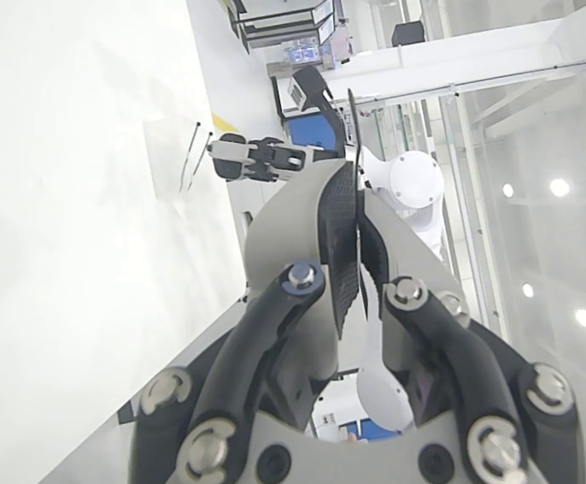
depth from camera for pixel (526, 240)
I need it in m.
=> 3.697 metres
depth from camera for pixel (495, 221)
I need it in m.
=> 4.262 metres
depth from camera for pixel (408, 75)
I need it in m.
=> 2.700 metres
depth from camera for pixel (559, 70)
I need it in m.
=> 2.314 metres
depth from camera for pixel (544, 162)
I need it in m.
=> 3.127 metres
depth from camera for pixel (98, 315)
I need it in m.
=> 0.363 metres
